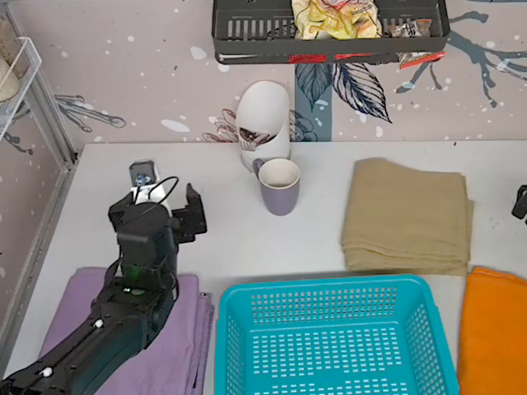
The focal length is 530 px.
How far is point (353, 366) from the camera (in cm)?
90.9
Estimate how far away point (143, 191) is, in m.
0.735
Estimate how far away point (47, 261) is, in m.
1.055
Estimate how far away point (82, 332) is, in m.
0.565
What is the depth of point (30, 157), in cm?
114.1
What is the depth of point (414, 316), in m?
0.898
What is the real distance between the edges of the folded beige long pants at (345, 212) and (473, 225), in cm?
25.6
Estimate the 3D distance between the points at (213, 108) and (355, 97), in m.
0.322
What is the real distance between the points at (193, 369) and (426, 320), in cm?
39.4
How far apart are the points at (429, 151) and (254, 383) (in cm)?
66.0
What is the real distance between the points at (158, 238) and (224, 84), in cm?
55.7
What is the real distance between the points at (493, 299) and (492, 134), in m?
0.442
